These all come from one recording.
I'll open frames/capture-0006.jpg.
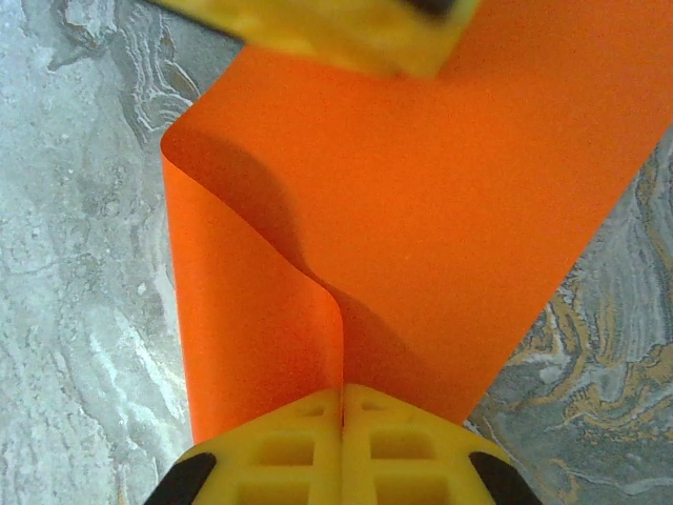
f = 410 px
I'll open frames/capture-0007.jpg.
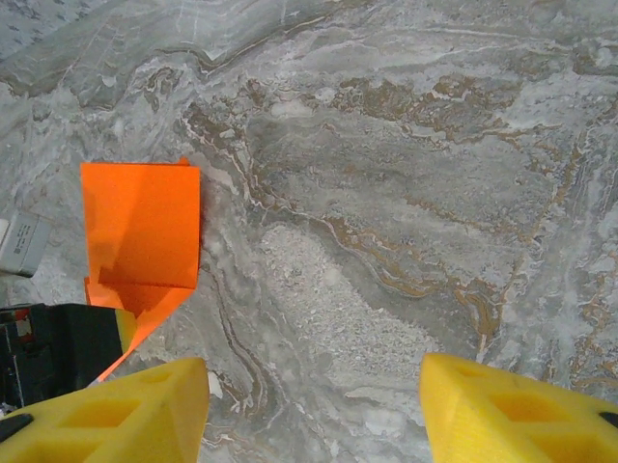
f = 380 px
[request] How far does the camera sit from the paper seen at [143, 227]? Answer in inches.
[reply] 13 inches
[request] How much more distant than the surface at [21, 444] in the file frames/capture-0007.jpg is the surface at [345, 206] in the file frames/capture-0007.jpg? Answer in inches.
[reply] 8 inches
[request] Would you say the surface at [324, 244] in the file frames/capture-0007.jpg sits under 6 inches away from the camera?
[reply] No
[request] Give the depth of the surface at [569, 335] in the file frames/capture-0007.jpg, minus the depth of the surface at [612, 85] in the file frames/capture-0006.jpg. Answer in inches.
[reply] 4 inches
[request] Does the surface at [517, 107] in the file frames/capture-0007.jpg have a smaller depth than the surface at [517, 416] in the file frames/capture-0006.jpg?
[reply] No
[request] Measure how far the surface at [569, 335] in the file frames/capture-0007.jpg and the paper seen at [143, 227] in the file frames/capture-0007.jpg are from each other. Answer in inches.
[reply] 12 inches
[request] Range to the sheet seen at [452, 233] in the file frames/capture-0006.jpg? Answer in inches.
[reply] 4 inches
